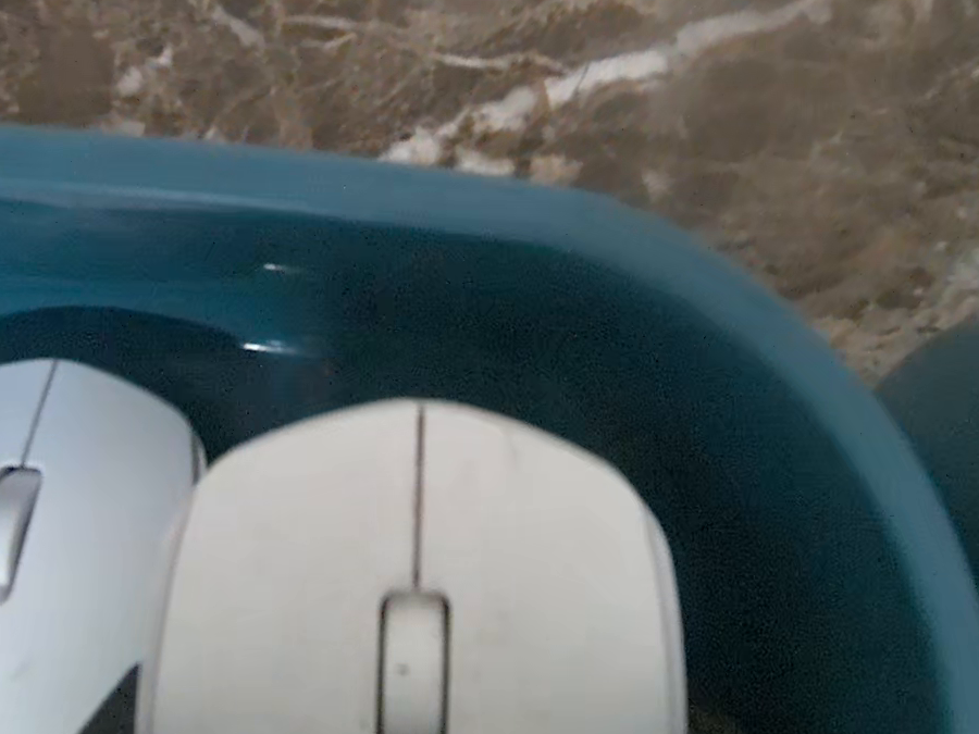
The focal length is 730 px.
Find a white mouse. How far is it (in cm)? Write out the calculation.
Position in the image: (414, 698)
Edges: (144, 670), (683, 670)
Size in pixels = 683 − 144 = 539 px
True size ≈ 5.4 cm
Distance = focal length × true size / size in pixels = 730 × 5.4 / 539 = 7.3 cm
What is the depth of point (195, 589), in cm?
7.4
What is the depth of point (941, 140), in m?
0.140
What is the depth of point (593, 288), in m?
0.076
